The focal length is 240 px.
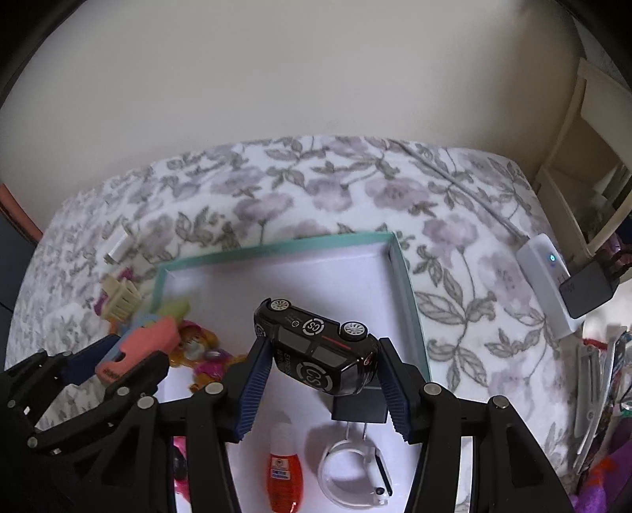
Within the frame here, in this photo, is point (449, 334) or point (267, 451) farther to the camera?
point (449, 334)

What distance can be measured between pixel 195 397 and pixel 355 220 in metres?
0.221

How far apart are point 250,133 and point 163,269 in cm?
27.4

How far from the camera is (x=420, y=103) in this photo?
0.276 m

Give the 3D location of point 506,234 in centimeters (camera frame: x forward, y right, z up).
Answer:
(22.5, 22.2, 5.1)

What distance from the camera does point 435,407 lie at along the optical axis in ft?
0.208

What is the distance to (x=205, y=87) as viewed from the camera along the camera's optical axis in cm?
26.9

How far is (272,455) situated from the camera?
136 millimetres

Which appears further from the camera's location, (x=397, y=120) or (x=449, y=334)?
(x=397, y=120)

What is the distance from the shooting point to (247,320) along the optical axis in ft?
0.668

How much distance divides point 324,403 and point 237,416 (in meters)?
0.117

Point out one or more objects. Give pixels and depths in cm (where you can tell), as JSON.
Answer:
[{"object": "coral block", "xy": [138, 347], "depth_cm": 11.9}, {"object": "orange bottle", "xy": [284, 469], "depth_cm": 12.8}, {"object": "white ring", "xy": [351, 474]}, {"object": "black toy car", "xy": [316, 351], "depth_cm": 10.2}]

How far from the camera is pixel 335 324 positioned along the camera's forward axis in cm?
11.2

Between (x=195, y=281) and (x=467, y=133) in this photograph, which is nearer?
(x=195, y=281)

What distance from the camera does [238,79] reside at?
265 millimetres

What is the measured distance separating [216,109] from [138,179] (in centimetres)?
21.7

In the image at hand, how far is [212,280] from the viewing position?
0.738ft

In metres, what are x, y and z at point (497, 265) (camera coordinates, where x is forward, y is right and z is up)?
(0.209, 0.189, 0.013)
